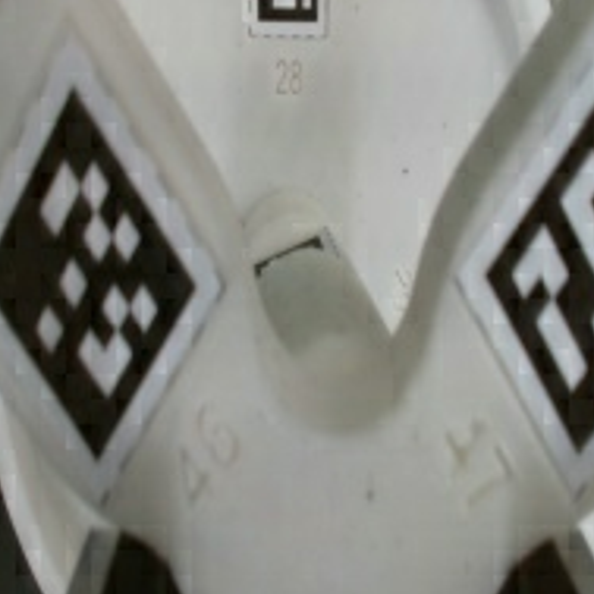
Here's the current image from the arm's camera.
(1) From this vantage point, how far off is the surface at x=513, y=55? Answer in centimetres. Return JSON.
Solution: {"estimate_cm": 17.1}
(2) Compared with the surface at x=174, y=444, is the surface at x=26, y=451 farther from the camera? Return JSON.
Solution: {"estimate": true}
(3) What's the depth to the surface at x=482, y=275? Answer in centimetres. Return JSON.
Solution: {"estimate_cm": 6.2}
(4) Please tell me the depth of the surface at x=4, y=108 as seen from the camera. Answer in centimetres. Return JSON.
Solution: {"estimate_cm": 5.7}
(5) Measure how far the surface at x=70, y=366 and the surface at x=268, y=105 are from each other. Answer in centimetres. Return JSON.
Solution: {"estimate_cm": 11.4}
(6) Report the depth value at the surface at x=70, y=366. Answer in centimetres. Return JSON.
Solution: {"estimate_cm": 6.4}
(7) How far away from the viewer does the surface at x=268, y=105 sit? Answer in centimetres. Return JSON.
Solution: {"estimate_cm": 16.8}
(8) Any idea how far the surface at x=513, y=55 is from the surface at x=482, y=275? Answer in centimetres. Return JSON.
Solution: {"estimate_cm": 12.9}
